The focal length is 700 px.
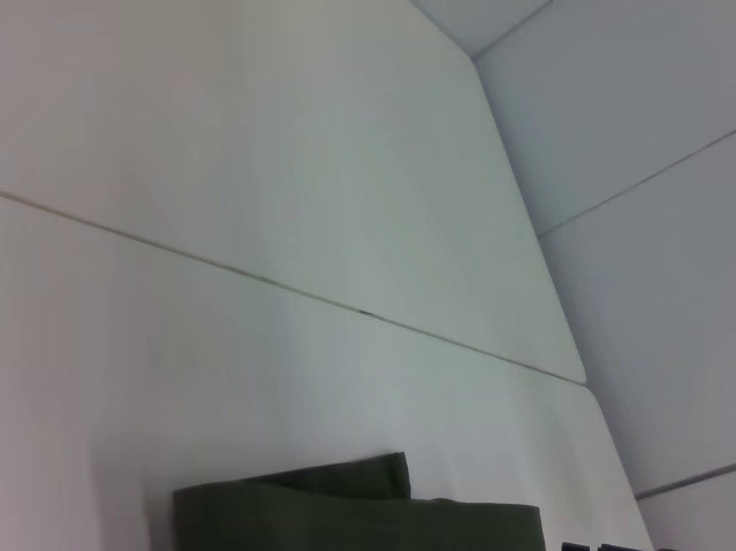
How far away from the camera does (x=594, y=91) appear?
1.008 m

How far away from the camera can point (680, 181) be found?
0.912 meters

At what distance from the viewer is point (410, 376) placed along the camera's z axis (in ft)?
1.872

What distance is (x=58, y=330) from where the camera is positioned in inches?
13.29

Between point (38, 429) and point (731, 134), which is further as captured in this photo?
point (731, 134)

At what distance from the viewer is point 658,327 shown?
0.891 m

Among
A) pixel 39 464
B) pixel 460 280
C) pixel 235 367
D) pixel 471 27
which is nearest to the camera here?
pixel 39 464

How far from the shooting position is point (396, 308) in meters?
0.603

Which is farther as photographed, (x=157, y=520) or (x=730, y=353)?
(x=730, y=353)

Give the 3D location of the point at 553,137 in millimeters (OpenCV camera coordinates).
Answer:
(270, -202, 1035)

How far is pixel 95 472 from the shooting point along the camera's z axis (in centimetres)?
31.9

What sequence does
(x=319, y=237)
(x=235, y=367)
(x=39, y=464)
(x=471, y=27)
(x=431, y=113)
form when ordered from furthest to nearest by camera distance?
(x=471, y=27), (x=431, y=113), (x=319, y=237), (x=235, y=367), (x=39, y=464)

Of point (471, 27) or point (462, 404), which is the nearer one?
point (462, 404)

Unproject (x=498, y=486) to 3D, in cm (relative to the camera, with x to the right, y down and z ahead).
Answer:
(11.1, 18.0, 60.1)

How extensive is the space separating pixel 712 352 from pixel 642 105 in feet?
1.131

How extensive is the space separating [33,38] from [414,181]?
0.422 metres

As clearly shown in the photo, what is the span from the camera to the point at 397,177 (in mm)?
725

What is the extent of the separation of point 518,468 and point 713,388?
1.094 ft

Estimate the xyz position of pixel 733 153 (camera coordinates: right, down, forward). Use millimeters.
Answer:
(450, -151, 879)

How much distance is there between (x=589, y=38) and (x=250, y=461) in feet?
2.834

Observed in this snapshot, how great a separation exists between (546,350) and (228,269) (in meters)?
0.499

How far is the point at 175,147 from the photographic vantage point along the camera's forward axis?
468 mm

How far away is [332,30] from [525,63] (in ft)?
1.421
